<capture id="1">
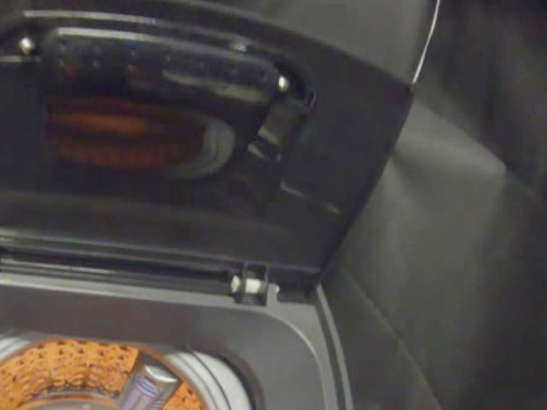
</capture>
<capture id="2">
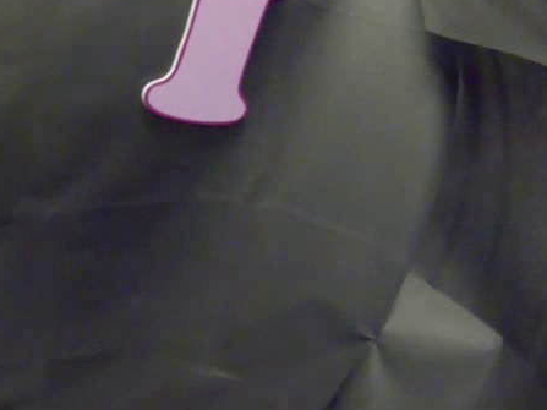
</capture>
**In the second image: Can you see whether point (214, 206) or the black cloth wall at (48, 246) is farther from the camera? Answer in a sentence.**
Measured from the camera, the farther of point (214, 206) and the black cloth wall at (48, 246) is point (214, 206).

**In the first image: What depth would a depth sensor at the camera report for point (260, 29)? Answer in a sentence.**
The camera sees point (260, 29) at a depth of 22 centimeters.

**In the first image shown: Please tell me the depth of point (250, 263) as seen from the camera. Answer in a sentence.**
The z-distance from the camera to point (250, 263) is 31 centimeters.

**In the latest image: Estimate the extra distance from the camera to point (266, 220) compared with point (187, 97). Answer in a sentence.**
The range offset of point (266, 220) beyond point (187, 97) is 10 centimeters.

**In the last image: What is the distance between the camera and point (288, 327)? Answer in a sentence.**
The estimated depth of point (288, 327) from the camera is 55 centimeters.

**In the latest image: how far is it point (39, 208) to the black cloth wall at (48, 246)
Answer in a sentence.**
Between point (39, 208) and the black cloth wall at (48, 246), the distance is 6 centimeters.

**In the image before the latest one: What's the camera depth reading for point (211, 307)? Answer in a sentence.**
The camera is separated from point (211, 307) by 28 centimeters.

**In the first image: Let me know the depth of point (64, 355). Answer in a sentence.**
Along the camera's viewing axis, point (64, 355) is 25 centimeters out.

